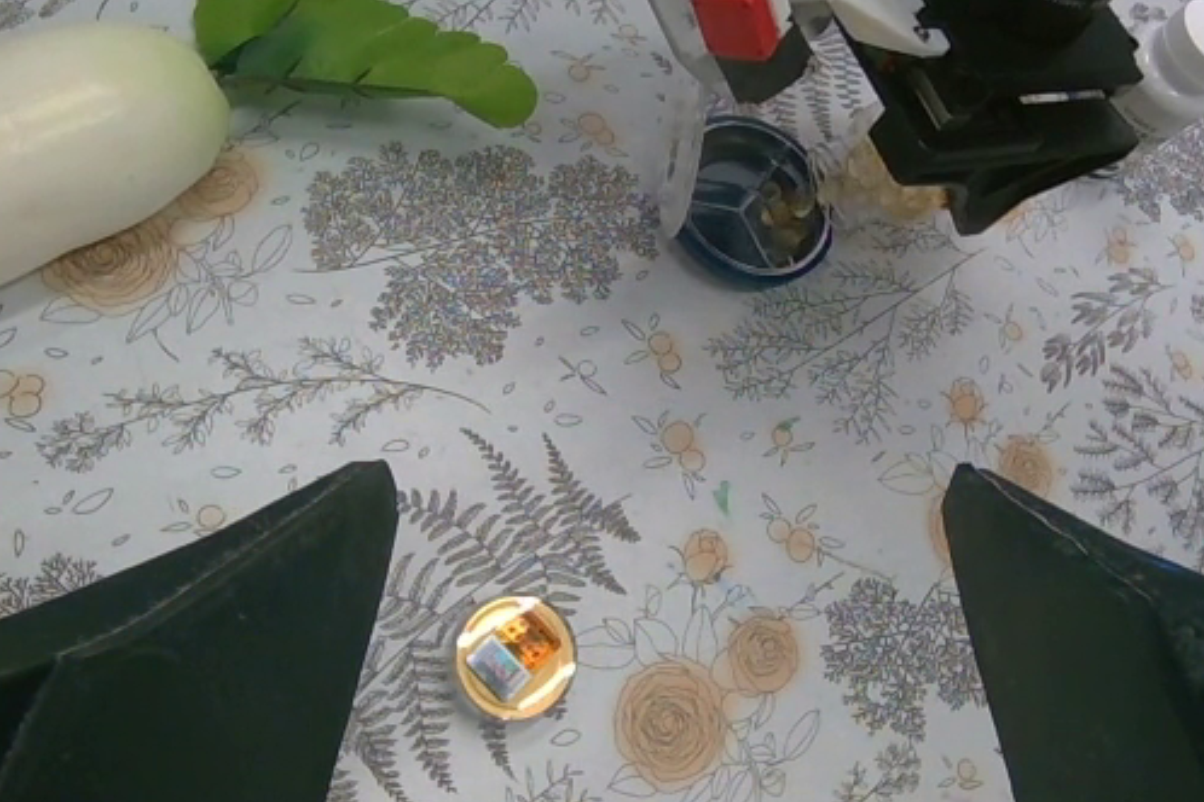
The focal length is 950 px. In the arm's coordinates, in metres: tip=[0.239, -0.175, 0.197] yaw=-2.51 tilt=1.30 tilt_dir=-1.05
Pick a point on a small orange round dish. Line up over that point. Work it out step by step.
Small orange round dish: at (513, 643)
Where the gripper would land: (478, 627)
Offset right in the image ≈ 0.011 m
Offset up in the image ≈ -0.004 m
Image right, in the arm's axes = (cos(yaw), sin(yaw)) = (cos(-2.51), sin(-2.51)) = (-0.807, -0.590)
Image up, in the arm's axes = (-sin(yaw), cos(yaw)) = (0.590, -0.807)
Move = offset right × image right + offset up × image up = 0.011 × (-0.807, -0.590) + (-0.004) × (0.590, -0.807) = (-0.011, -0.003) m
New position = tip + move = (0.239, -0.175) + (-0.011, -0.003) = (0.228, -0.178) m
Distance to move = √((-0.011)² + (-0.003)²) = 0.011 m
Lined up before the move (within 0.02 m)? 0.011 < 0.02, so yes
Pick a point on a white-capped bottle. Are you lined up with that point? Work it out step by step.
White-capped bottle: at (1195, 56)
Where the gripper would land: (478, 627)
Offset right in the image ≈ 0.268 m
Offset up in the image ≈ 0.240 m
Image right, in the arm's axes = (cos(yaw), sin(yaw)) = (cos(-2.51), sin(-2.51)) = (-0.807, -0.590)
Image up, in the arm's axes = (-sin(yaw), cos(yaw)) = (0.590, -0.807)
Move = offset right × image right + offset up × image up = 0.268 × (-0.807, -0.590) + 0.240 × (0.590, -0.807) = (-0.075, -0.352) m
New position = tip + move = (0.239, -0.175) + (-0.075, -0.352) = (0.164, -0.527) m
Distance to move = √((-0.075)² + (-0.352)²) = 0.360 m
Lined up (within 0.02 m)? 0.360 ≥ 0.02, so no
